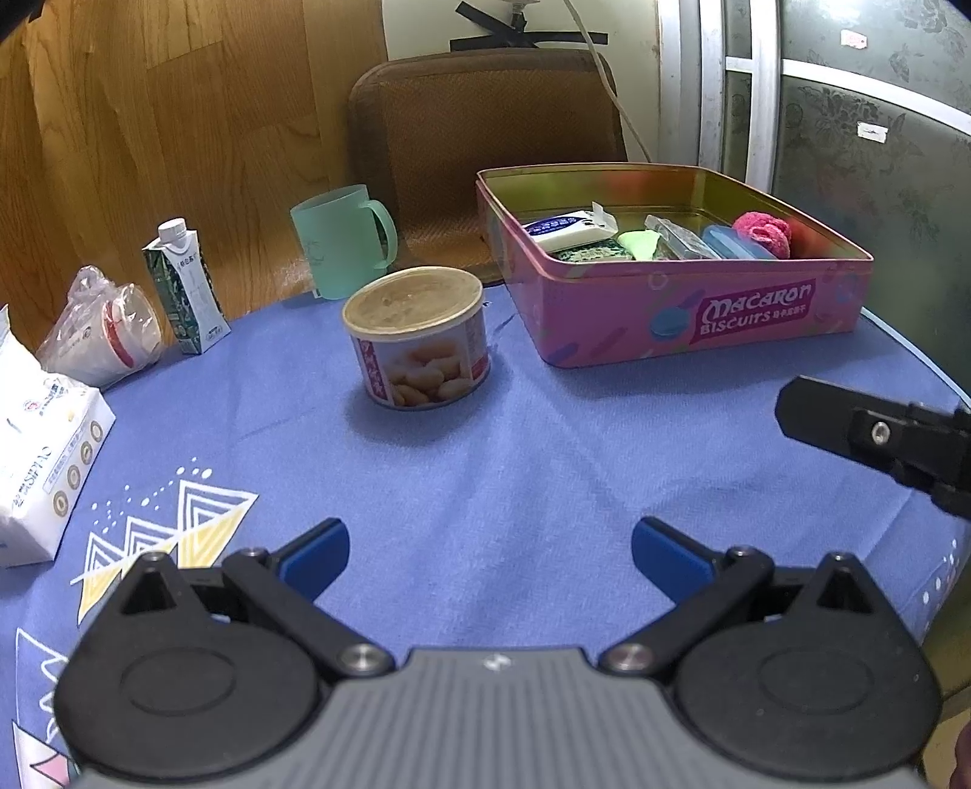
Query: Where in the image do you see a pink fluffy cloth, and how far from the camera (in cm)? It may not be in the frame, in which case answer "NOT_FOUND".
Result: (763, 234), 34.5 centimeters
Query: Check whether the camera can see a green mug. (yes/no)
Result: Yes.
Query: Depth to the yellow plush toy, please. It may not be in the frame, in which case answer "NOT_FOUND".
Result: NOT_FOUND
Query: How far off is the white tissue pack seen at (571, 229) from whoever took this picture? It may not be in the frame, in which case answer "NOT_FOUND".
Result: Maybe 35.5 centimeters.
